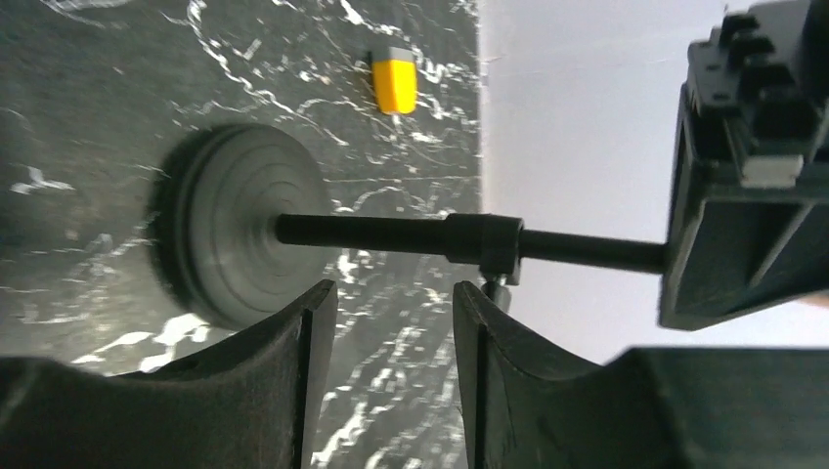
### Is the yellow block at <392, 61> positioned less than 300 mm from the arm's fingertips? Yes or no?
Yes.

